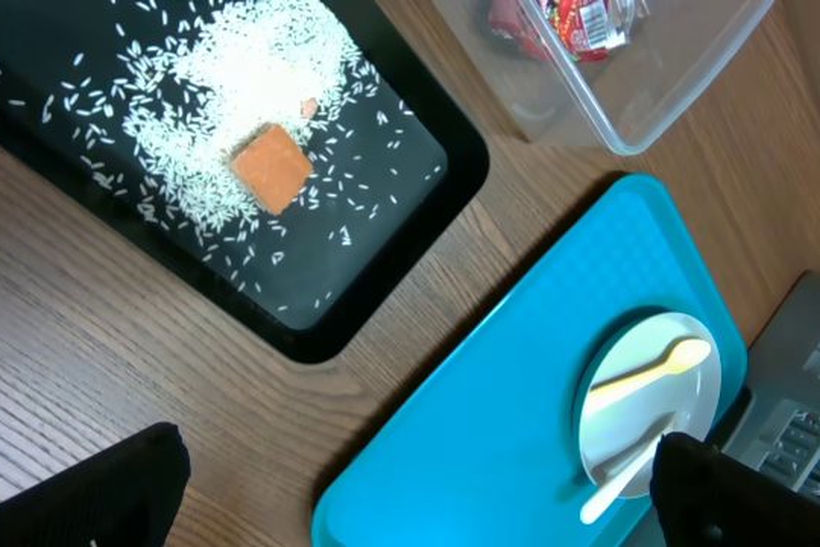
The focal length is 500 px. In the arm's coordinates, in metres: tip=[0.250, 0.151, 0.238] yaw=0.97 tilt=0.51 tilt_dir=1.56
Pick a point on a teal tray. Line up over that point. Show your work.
Teal tray: at (465, 477)
Where the gripper would land: (258, 264)
Gap right in the picture: about 0.157 m
Gap up in the picture: about -0.192 m
Picture right, in the arm's axes = (cos(yaw), sin(yaw)) = (cos(0.97), sin(0.97)) = (0.565, 0.825)
Picture up, in the arm's axes = (-sin(yaw), cos(yaw)) = (-0.825, 0.565)
Move = gap right * picture right + gap up * picture up = 0.157 * (0.565, 0.825) + (-0.192) * (-0.825, 0.565) = (0.247, 0.021) m
Goal = tip + move = (0.250, 0.151) + (0.247, 0.021) = (0.497, 0.172) m
Distance to move = sqrt(0.247^2 + 0.021^2) = 0.248 m
Lined up already (within 0.02 m)? 0.248 >= 0.02, so no
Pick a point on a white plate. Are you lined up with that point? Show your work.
White plate: at (620, 427)
Where the gripper would land: (258, 264)
Gap right in the picture: about 0.325 m
Gap up in the picture: about -0.179 m
Picture right, in the arm's axes = (cos(yaw), sin(yaw)) = (cos(0.97), sin(0.97)) = (0.565, 0.825)
Picture up, in the arm's axes = (-sin(yaw), cos(yaw)) = (-0.825, 0.565)
Move = gap right * picture right + gap up * picture up = 0.325 * (0.565, 0.825) + (-0.179) * (-0.825, 0.565) = (0.331, 0.167) m
Goal = tip + move = (0.250, 0.151) + (0.331, 0.167) = (0.581, 0.318) m
Distance to move = sqrt(0.331^2 + 0.167^2) = 0.371 m
Lined up (within 0.02 m)? 0.371 >= 0.02, so no
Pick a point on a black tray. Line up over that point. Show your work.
Black tray: at (346, 281)
Where the gripper would land: (258, 264)
Gap right in the picture: about 0.057 m
Gap up in the picture: about -0.016 m
Picture right, in the arm's axes = (cos(yaw), sin(yaw)) = (cos(0.97), sin(0.97)) = (0.565, 0.825)
Picture up, in the arm's axes = (-sin(yaw), cos(yaw)) = (-0.825, 0.565)
Move = gap right * picture right + gap up * picture up = 0.057 * (0.565, 0.825) + (-0.016) * (-0.825, 0.565) = (0.045, 0.038) m
Goal = tip + move = (0.250, 0.151) + (0.045, 0.038) = (0.295, 0.189) m
Distance to move = sqrt(0.045^2 + 0.038^2) = 0.059 m
Lined up already (within 0.02 m)? 0.059 >= 0.02, so no
